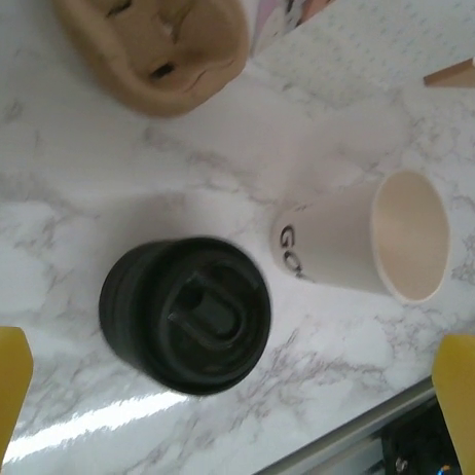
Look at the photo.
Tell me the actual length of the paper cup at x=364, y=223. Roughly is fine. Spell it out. Twelve centimetres.
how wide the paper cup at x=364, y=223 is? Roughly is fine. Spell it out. Seven centimetres.
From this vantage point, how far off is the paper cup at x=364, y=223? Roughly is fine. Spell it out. Twenty-four centimetres.
